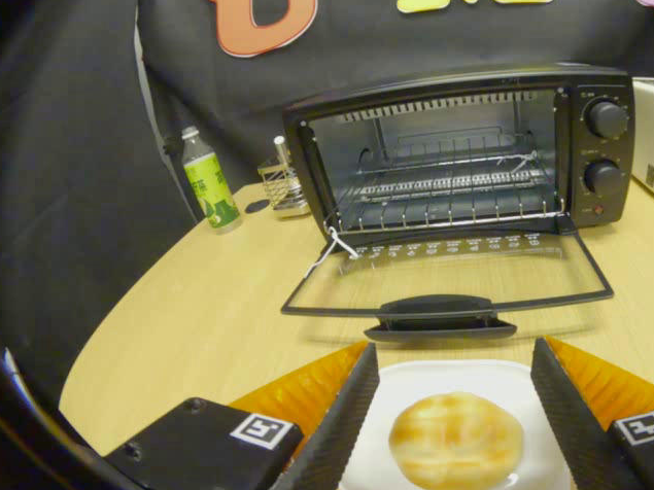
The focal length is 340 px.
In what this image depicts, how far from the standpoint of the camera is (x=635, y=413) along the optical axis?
5.5cm

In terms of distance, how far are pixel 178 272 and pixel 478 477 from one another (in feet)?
1.716

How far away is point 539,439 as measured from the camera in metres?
0.136

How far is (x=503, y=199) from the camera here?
0.325 m

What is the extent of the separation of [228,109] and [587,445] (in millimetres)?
879

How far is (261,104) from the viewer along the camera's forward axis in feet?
2.355

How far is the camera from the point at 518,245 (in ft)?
1.016

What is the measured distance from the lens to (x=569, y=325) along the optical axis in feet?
0.673

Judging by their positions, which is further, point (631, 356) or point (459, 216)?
point (459, 216)

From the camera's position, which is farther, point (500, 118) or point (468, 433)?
point (500, 118)

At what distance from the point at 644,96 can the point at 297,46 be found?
67.2 centimetres

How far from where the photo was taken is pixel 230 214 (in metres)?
0.594

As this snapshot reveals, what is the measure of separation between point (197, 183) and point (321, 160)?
0.299 metres

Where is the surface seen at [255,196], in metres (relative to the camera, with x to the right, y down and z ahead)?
(-0.164, -0.118, 0.740)

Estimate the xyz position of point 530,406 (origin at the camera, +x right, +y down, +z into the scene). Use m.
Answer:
(0.113, 0.120, 0.158)

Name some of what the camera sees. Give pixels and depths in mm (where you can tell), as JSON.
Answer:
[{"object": "green-labelled bottle", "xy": [210, 179], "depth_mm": 547}, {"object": "small wire holder", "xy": [285, 185]}, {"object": "black toaster oven", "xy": [461, 149], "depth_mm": 456}, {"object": "round golden bun", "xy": [455, 443], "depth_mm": 134}]

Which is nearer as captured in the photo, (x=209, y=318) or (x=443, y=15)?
(x=209, y=318)

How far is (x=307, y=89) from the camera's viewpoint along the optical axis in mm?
666
